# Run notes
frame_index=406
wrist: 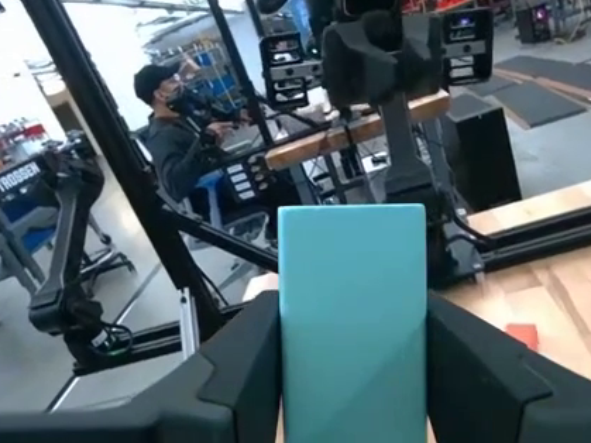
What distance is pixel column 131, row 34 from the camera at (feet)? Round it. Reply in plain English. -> Pixel column 131, row 34 is at a depth of 15ft.
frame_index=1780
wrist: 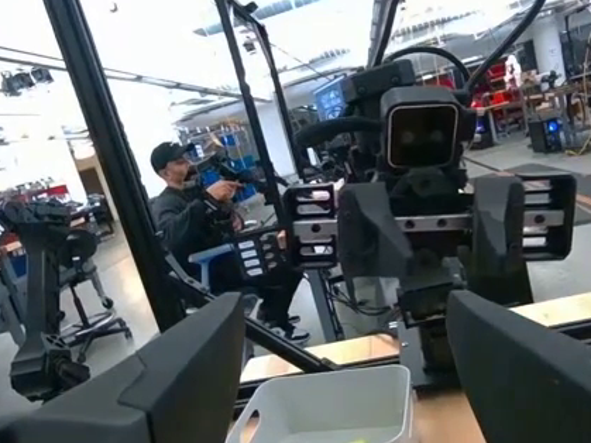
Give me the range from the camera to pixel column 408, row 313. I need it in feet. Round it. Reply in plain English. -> Pixel column 408, row 313 appears at a camera distance of 2ft.
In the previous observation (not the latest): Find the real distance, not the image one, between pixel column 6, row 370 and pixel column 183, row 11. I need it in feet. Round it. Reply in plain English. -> Going straight from pixel column 6, row 370 to pixel column 183, row 11 covers 12ft.
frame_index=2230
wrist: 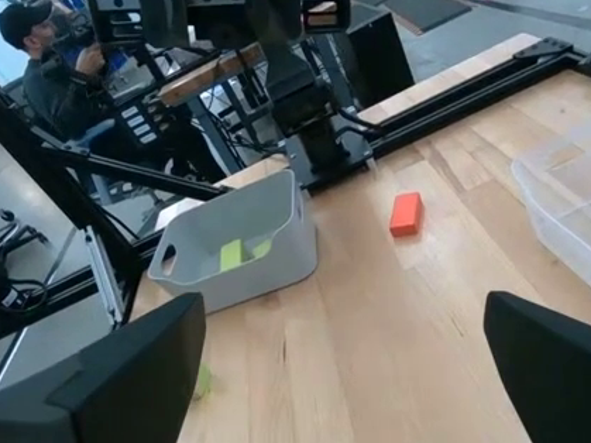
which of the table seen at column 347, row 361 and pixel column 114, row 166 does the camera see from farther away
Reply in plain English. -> Of the two, the table seen at column 347, row 361 and pixel column 114, row 166, the farther is pixel column 114, row 166.
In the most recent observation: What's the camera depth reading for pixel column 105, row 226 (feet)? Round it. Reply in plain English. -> Pixel column 105, row 226 sits 2ft from the camera.
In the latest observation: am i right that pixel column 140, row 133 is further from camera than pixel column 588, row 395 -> Yes.
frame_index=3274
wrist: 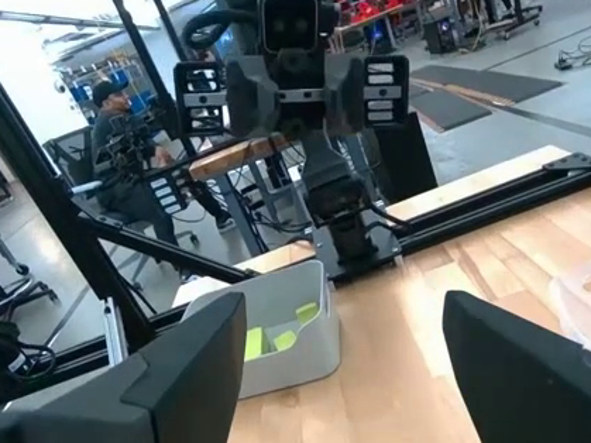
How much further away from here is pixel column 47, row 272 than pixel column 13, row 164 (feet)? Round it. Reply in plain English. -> The extra depth of pixel column 47, row 272 over pixel column 13, row 164 is 10ft.
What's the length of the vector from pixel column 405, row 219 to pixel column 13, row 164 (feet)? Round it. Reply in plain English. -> The real-world distance between pixel column 405, row 219 and pixel column 13, row 164 is approximately 2ft.
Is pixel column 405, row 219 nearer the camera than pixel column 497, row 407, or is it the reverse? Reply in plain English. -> Comparing pixel column 405, row 219 and pixel column 497, row 407, the smaller distance from the camera belongs to pixel column 497, row 407.
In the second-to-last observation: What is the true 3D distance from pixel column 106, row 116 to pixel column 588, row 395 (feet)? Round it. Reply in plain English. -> Pixel column 106, row 116 and pixel column 588, row 395 sit about 7ft from each other.
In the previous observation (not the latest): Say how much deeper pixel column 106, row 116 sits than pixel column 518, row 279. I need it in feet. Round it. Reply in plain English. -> Measured from the camera, pixel column 106, row 116 sits behind pixel column 518, row 279 by 5ft.
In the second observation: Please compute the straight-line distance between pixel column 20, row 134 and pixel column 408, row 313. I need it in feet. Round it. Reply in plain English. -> From pixel column 20, row 134 to pixel column 408, row 313 it is 17ft.
